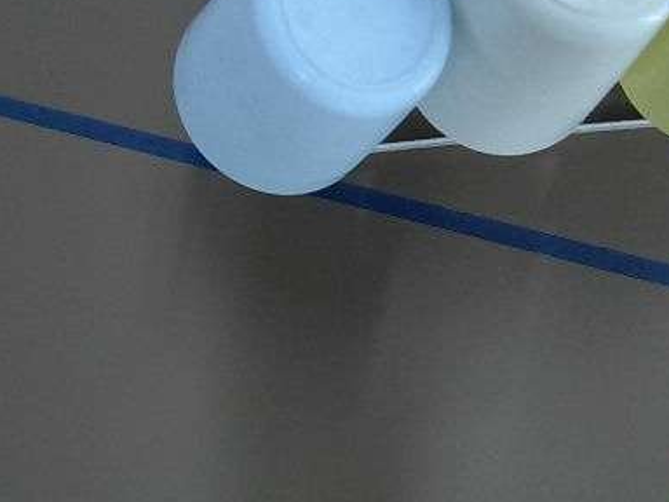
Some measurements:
[request] checking depth order, the surface at <438, 276> or the blue cup at <316, 46> nearer the camera?
[reply] The blue cup at <316, 46> is nearer.
[request] Now find how far the blue cup at <316, 46> is from the white cup at <560, 0>. Round it.
[reply] Just about 6 cm.
[request] Can you tell me which is farther away, the surface at <243, 431> or the white cup at <560, 0>?
[reply] Farther: the surface at <243, 431>
[request] Next, the distance between the surface at <438, 276> and the surface at <443, 398>. Round it.
[reply] Approximately 6 cm.
[request] How far away from the viewer does the surface at <668, 375> sit? Round it.
[reply] It's 35 cm away.
